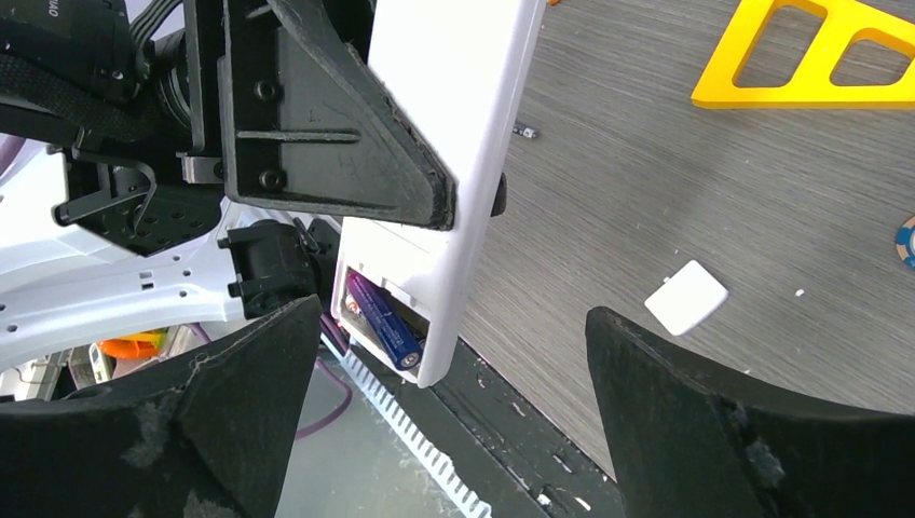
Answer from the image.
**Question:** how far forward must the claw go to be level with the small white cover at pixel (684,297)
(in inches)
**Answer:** To be level with the small white cover, the gripper must still advance 4.5 in.

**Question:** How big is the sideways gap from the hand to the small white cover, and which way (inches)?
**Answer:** The side offset from the fingertips to the small white cover works out to 6.5 in right.

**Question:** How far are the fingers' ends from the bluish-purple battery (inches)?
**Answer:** Distance from the claw tips to the bluish-purple battery is estimated at 1.0 in.

